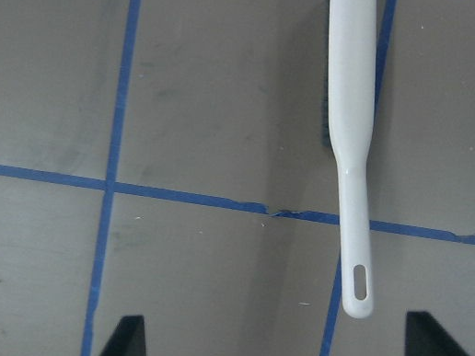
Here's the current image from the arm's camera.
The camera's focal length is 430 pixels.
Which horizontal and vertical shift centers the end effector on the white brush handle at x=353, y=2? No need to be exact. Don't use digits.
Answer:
eight centimetres to the right, then eighteen centimetres up
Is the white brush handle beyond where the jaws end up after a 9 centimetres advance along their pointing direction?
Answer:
yes
